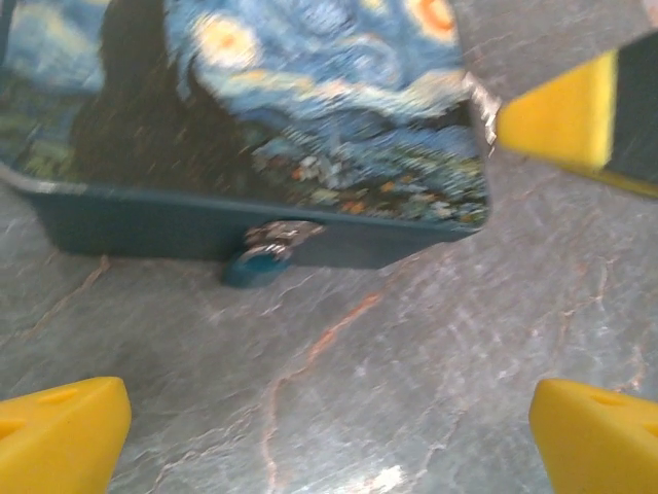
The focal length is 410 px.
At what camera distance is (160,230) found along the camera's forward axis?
14.1cm

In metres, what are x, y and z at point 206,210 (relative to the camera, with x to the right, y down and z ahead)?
(-0.036, -0.011, 0.123)

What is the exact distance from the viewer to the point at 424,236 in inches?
6.50

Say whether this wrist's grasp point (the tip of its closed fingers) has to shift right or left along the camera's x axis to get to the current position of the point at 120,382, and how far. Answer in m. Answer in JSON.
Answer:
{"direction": "left", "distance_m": 0.048}

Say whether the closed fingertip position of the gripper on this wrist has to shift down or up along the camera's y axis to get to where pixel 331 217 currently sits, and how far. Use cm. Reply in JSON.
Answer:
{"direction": "up", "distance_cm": 4.5}

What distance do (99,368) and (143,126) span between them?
0.329ft

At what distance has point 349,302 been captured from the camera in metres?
0.21

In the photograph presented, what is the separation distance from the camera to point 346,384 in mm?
202

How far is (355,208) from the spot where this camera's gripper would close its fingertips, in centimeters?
6.9

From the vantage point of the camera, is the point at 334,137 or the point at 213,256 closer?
the point at 334,137

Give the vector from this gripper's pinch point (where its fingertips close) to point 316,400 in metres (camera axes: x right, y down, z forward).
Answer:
(-0.005, 0.038, 0.099)

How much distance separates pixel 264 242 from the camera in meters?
0.15

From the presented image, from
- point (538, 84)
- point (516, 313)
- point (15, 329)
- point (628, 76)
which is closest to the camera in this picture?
point (628, 76)

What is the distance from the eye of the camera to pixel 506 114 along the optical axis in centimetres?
14.9

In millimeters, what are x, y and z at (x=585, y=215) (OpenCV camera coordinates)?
(216, -27, 331)

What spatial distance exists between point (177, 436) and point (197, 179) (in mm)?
109

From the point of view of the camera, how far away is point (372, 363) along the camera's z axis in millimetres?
211

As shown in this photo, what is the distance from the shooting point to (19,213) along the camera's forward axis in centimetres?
16.2

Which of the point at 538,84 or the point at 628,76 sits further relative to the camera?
the point at 538,84

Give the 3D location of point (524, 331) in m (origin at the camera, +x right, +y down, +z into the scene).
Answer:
(0.132, 0.055, 0.263)

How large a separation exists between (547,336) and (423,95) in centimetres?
19.3

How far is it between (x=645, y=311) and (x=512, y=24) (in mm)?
275

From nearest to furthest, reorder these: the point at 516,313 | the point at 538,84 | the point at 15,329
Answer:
the point at 15,329 → the point at 516,313 → the point at 538,84

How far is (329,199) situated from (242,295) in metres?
0.08

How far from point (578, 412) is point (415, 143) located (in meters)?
0.11

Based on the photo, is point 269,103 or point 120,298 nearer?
point 269,103

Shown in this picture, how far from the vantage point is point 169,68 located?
126 millimetres
